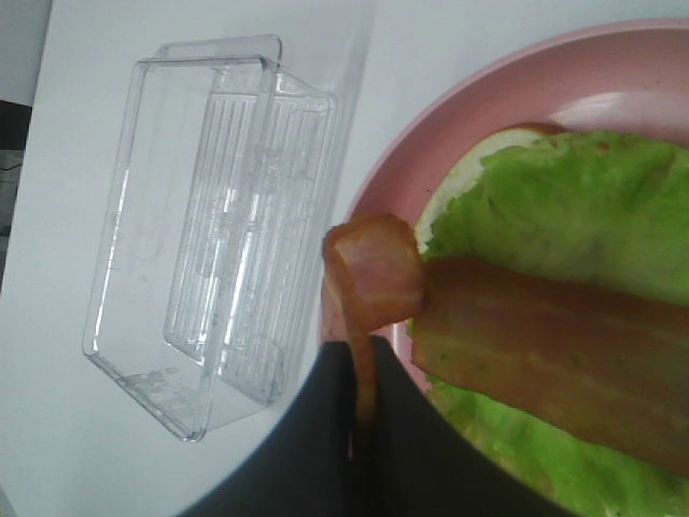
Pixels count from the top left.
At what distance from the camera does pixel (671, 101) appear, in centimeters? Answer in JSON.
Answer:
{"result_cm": 16.9}
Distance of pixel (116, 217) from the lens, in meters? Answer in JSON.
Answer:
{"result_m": 0.332}
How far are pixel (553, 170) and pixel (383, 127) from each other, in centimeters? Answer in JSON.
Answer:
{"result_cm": 10.3}
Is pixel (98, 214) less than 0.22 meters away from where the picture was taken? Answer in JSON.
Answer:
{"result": false}
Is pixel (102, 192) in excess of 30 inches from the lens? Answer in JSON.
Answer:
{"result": false}
